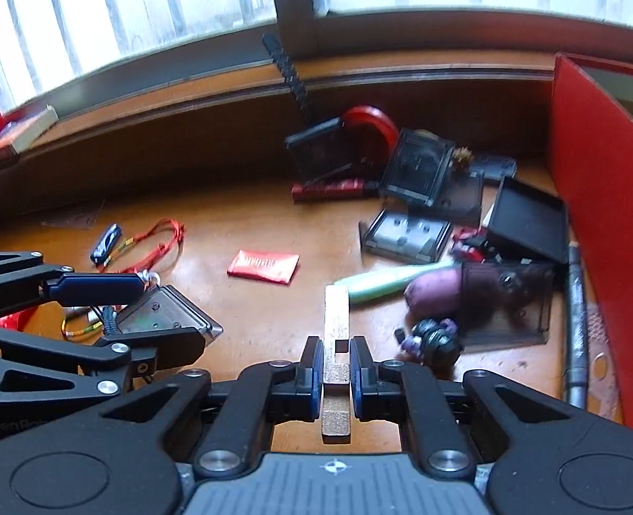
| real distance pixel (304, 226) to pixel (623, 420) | 287 mm |
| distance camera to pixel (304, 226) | 340 mm |
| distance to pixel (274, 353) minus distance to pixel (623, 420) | 90 mm |
